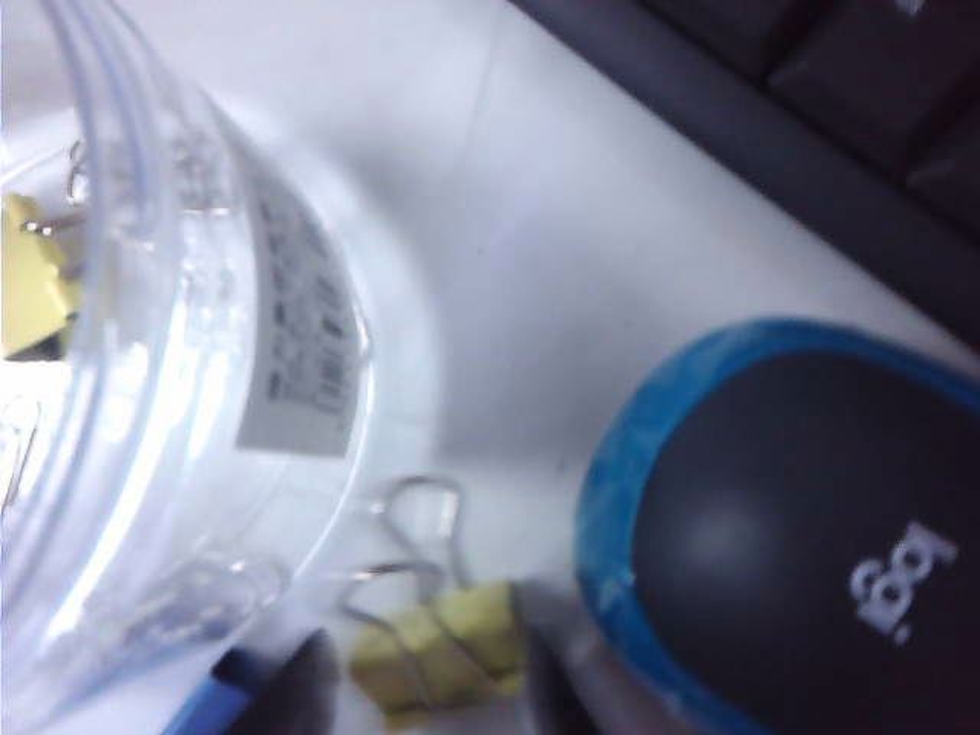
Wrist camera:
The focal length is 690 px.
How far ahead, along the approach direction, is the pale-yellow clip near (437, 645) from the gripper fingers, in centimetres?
It's 0.8 cm.
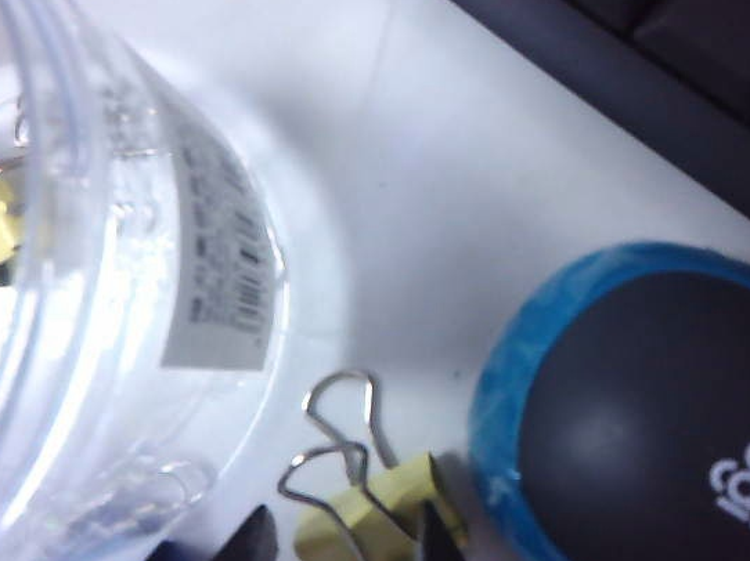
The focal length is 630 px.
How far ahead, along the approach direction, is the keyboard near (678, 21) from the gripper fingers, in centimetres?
It's 4.7 cm.
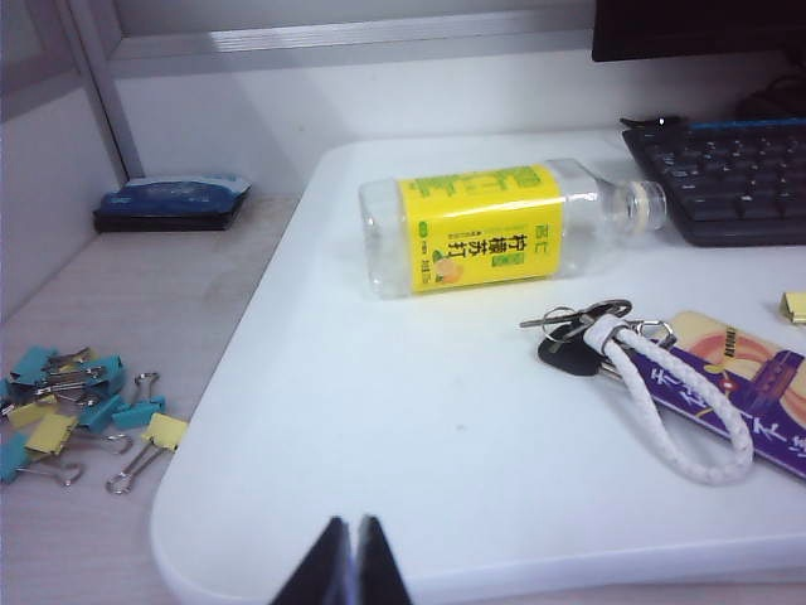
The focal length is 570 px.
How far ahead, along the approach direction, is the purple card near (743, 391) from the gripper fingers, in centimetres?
It's 12.7 cm.
